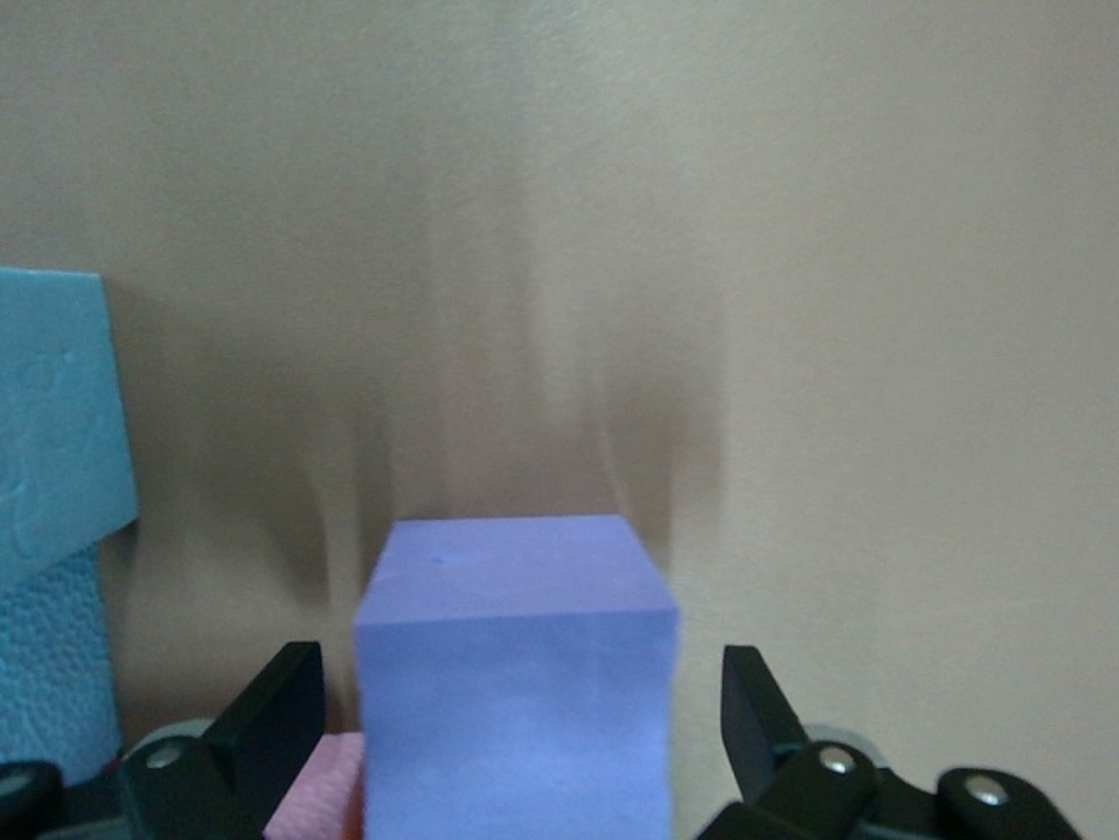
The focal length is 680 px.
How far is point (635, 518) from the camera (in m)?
0.179
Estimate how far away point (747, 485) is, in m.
0.181
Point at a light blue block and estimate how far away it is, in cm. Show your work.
Pixel: (67, 490)
Opposite edges: (68, 273), (68, 555)
Size in pixels = 555 - 273 = 282 px
Real size ≈ 6.1 cm
Distance from the camera = focal length × real size / size in pixels = 680 × 6.1 / 282 = 14.7 cm
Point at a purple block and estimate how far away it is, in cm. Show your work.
Pixel: (514, 639)
Opposite edges: (359, 678), (670, 678)
Size in pixels = 670 - 359 = 311 px
Real size ≈ 5.6 cm
Distance from the camera = focal length × real size / size in pixels = 680 × 5.6 / 311 = 12.2 cm
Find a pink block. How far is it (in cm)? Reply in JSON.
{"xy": [320, 809], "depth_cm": 15.9}
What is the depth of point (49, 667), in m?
0.150
